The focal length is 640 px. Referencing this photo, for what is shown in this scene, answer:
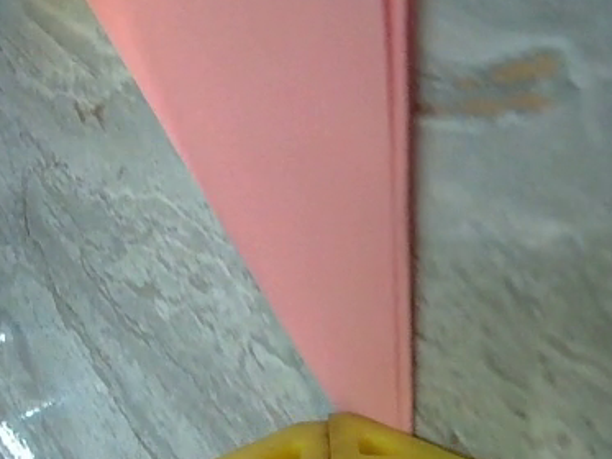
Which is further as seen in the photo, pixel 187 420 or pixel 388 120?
pixel 187 420

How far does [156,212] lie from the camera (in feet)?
0.378

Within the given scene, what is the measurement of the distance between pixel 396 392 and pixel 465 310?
17 millimetres

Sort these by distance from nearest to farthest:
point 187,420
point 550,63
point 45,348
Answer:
point 550,63 < point 187,420 < point 45,348

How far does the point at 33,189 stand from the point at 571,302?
13.0 centimetres

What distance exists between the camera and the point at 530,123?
0.060 meters

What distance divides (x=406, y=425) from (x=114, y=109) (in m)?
0.074

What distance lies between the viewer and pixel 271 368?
10.4 cm

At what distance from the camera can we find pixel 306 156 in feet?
0.269

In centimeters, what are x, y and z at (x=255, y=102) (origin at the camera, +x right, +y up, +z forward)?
(-0.7, 1.7, 8.6)

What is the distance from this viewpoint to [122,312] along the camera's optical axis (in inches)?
5.44

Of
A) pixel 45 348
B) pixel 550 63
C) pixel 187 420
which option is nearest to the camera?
pixel 550 63

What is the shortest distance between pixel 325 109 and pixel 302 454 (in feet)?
0.140

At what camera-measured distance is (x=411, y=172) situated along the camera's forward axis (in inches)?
2.84

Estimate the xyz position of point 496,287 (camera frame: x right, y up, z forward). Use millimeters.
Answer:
(20, -6, 68)

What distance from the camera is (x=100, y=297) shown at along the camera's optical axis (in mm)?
144

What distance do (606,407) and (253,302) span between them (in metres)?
0.054

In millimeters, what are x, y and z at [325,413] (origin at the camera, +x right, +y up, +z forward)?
(3, -28, 97)

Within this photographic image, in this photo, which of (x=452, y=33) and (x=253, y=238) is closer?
(x=452, y=33)

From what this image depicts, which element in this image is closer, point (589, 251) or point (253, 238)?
point (589, 251)

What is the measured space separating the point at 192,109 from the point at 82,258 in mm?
63

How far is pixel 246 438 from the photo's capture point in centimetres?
11.6

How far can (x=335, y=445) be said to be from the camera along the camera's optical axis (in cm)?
8.2
